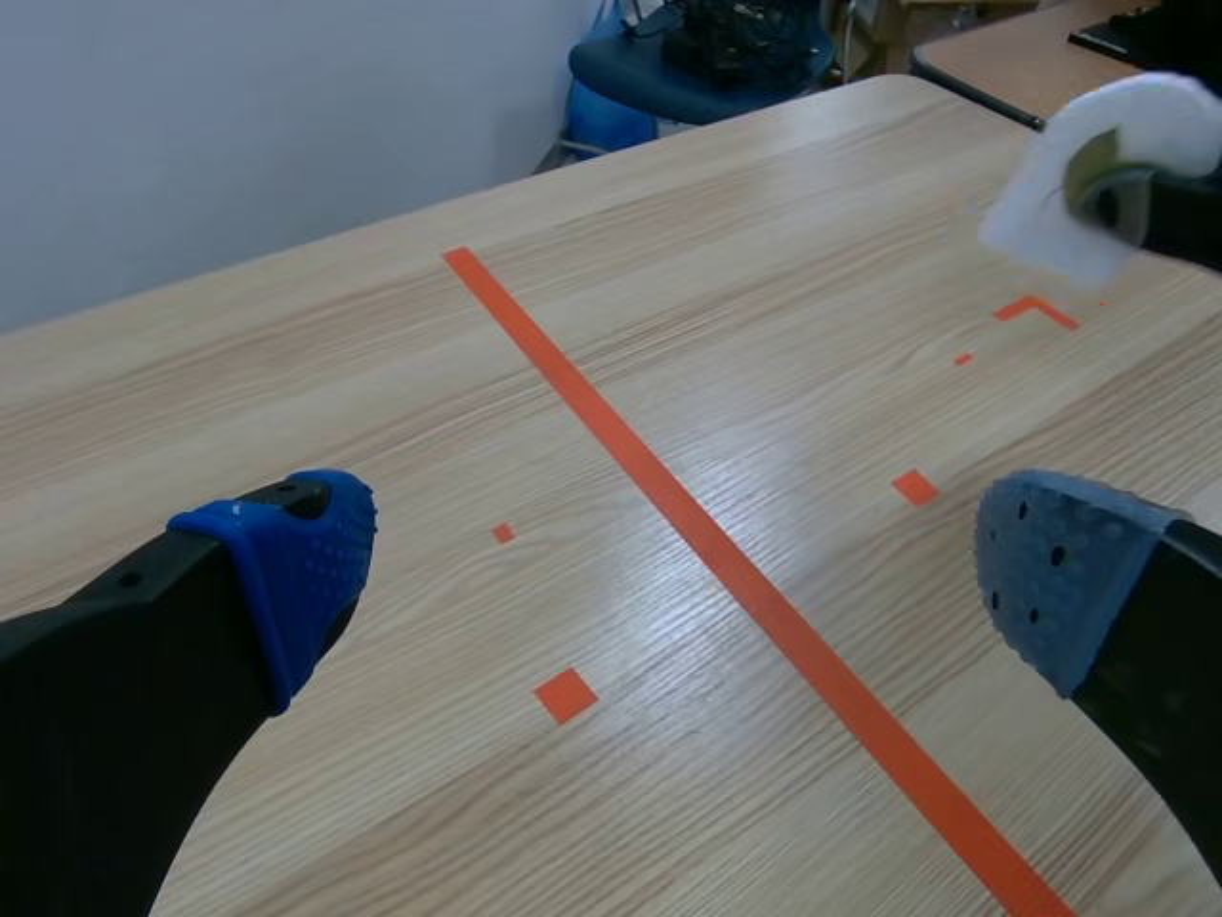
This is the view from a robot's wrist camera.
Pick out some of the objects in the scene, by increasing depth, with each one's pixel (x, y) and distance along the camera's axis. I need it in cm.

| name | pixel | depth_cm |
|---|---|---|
| blue chair | [631, 71] | 150.5 |
| blue plastic bag | [596, 121] | 171.3 |

